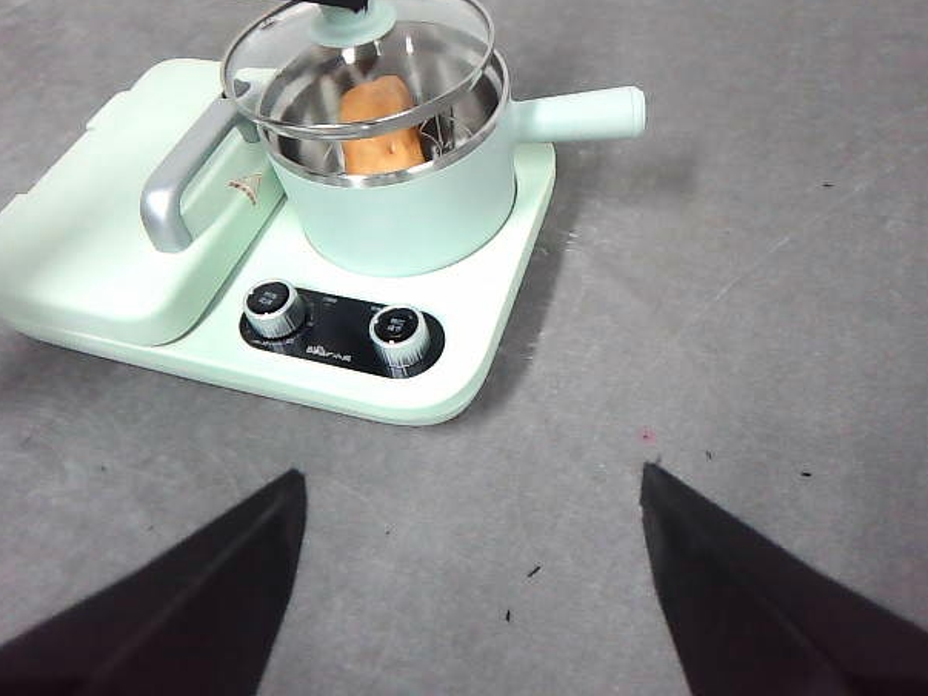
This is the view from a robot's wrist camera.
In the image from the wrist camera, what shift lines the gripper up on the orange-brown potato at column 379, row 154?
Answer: Left 5 cm, then up 2 cm.
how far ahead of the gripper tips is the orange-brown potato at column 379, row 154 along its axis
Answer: 32 cm.
